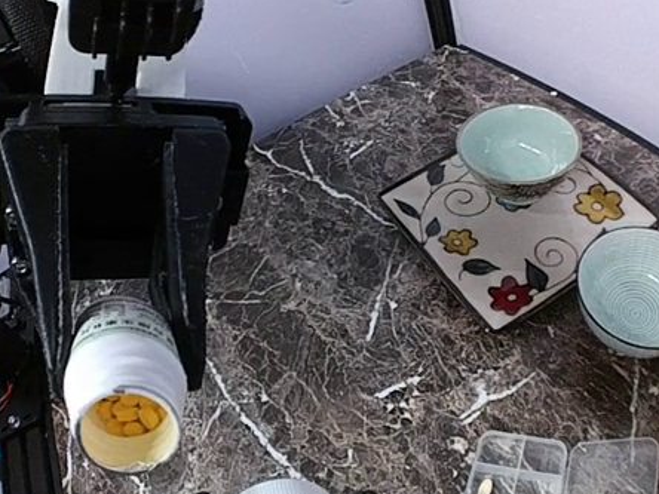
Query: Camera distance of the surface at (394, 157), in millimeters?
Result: About 590 mm.
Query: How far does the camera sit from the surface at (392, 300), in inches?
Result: About 17.9 in.
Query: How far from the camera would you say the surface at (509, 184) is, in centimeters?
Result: About 41.7 cm.
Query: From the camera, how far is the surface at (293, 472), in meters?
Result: About 0.366 m.
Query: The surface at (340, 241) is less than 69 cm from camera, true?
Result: Yes.
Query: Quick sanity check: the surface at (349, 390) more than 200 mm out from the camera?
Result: Yes.
